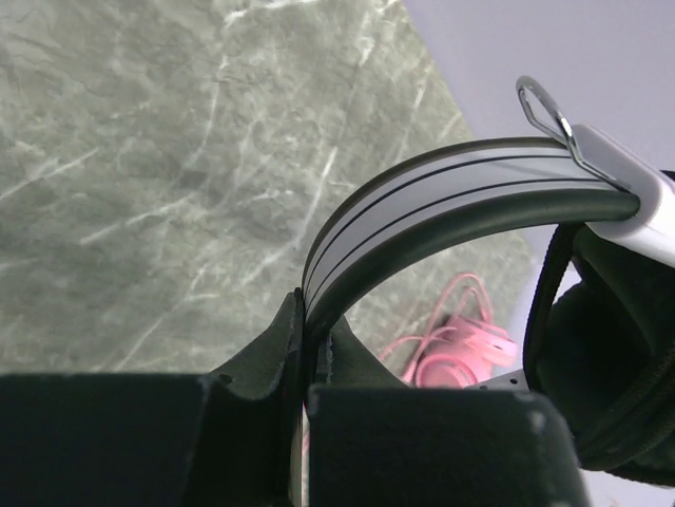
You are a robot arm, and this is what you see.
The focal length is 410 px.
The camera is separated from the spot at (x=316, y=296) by 0.106 m.
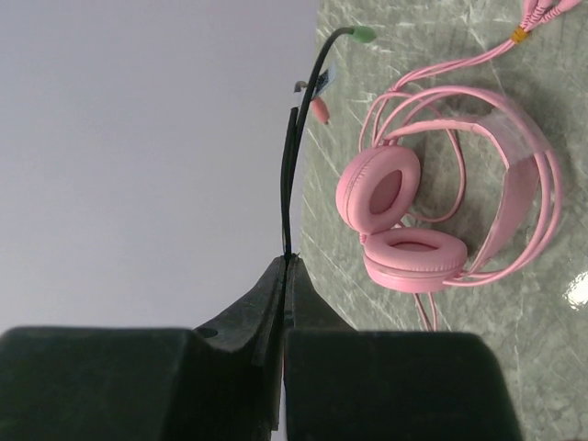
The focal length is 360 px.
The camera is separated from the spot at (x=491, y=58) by 0.302 m.
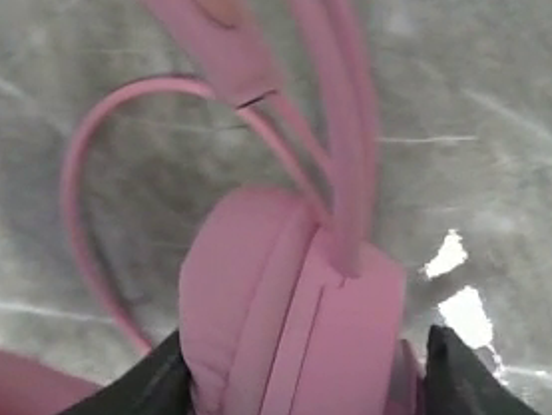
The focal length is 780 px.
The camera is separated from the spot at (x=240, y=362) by 0.117 m.
